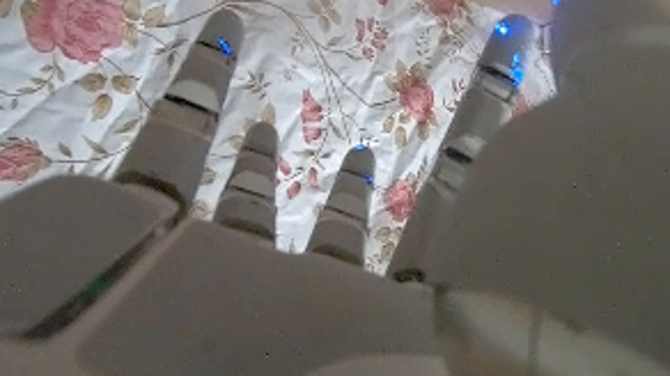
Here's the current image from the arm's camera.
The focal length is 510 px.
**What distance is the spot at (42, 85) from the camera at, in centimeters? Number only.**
46.6

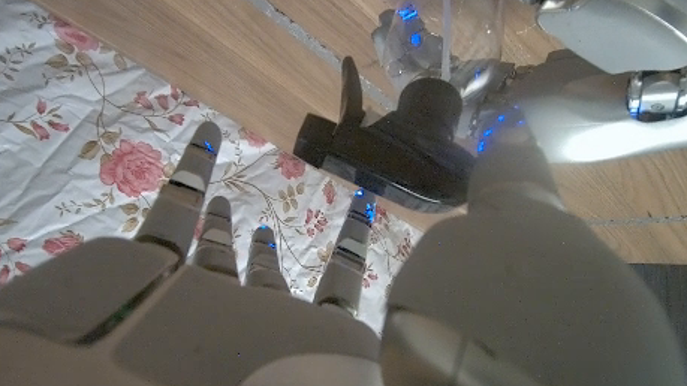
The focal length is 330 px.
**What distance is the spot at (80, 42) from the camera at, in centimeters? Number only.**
45.6

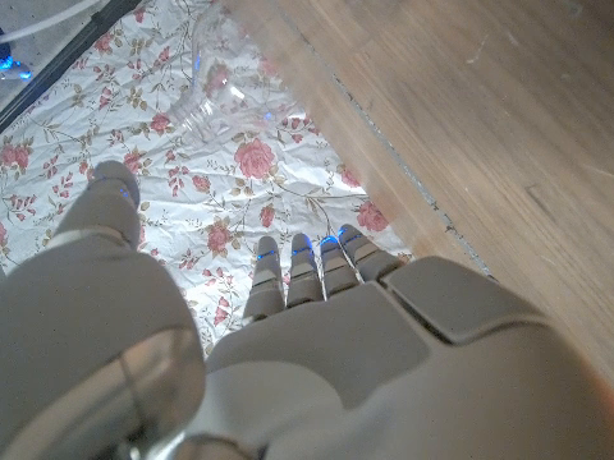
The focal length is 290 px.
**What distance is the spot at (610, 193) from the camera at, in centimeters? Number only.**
13.1

